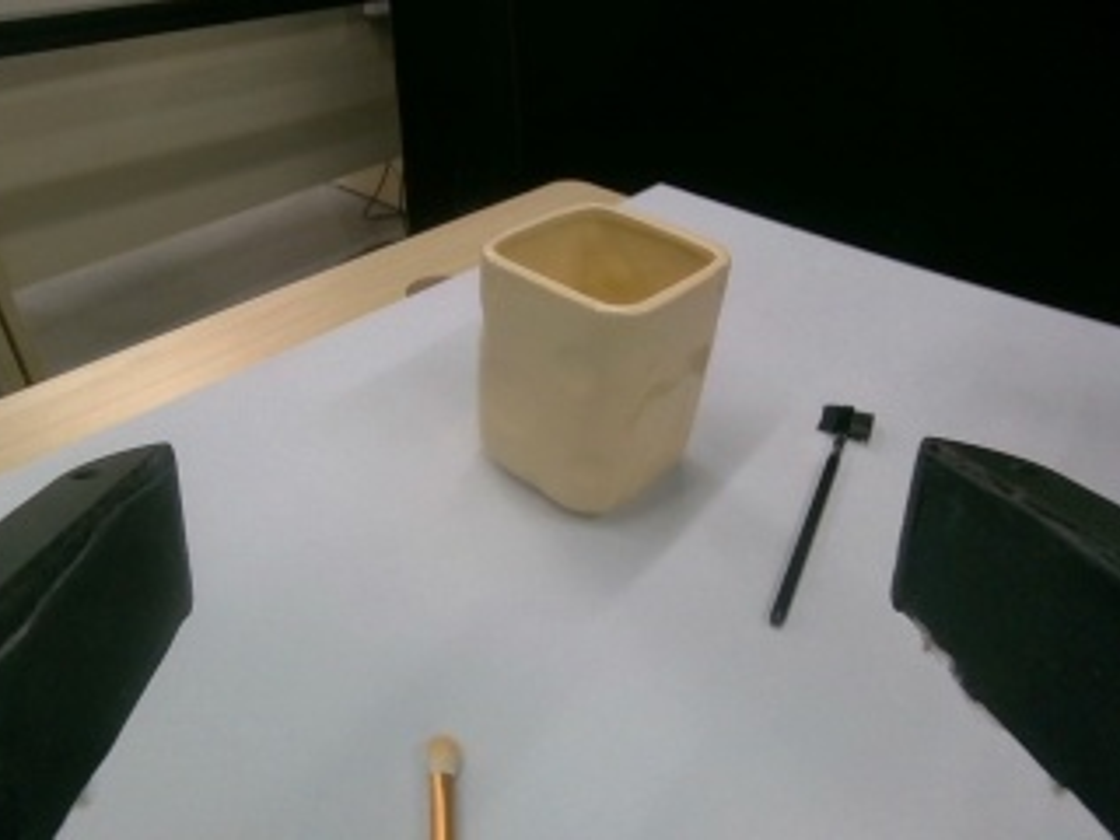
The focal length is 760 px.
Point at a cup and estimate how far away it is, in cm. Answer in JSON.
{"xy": [596, 404], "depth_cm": 29.9}
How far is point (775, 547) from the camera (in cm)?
33.2
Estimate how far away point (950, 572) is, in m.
0.081
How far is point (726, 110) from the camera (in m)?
0.961
